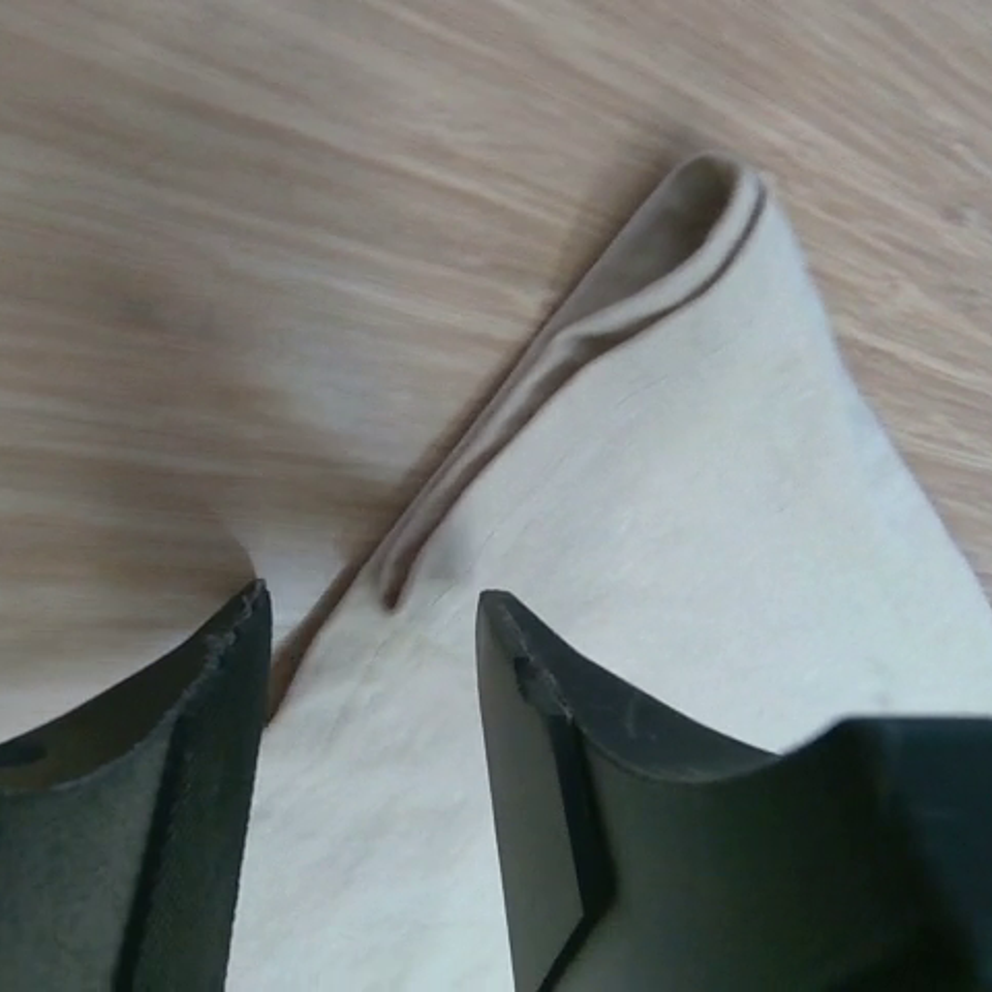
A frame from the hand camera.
Is the tan cloth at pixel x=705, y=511 less than 4 cm from the gripper's fingertips? Reply YES or NO.
NO
